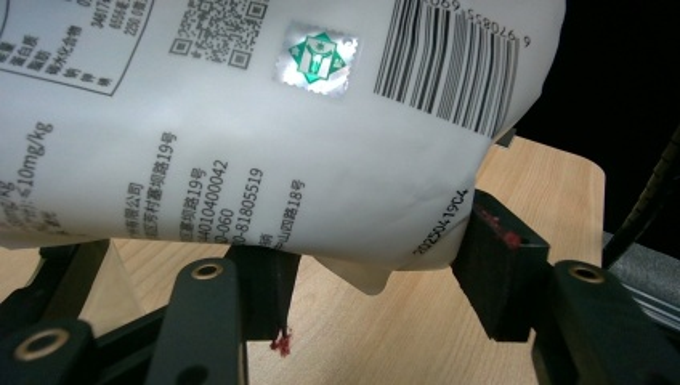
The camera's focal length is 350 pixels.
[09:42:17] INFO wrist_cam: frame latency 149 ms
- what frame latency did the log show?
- the log showed a frame latency of 149 ms.
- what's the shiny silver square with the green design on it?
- a sticker or seal
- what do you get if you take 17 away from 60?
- 43
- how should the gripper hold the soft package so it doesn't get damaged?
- gently, without squeezing hard
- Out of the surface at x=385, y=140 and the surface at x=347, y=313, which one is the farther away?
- the surface at x=347, y=313
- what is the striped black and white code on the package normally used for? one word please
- scanning
